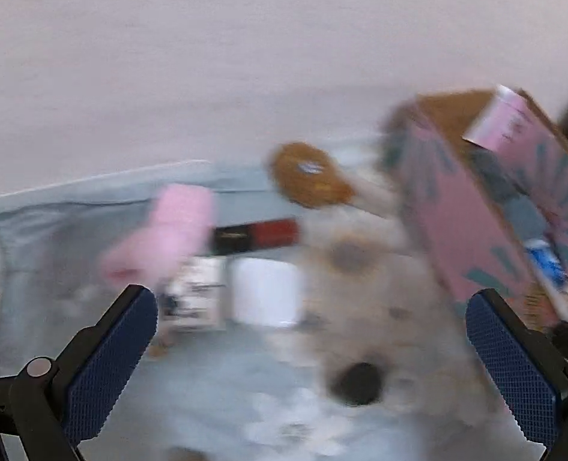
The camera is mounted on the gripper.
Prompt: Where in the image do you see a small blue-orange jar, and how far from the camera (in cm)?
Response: There isn't a small blue-orange jar in this view.

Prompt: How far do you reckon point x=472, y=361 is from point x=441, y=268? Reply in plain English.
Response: Roughly 10.2cm.

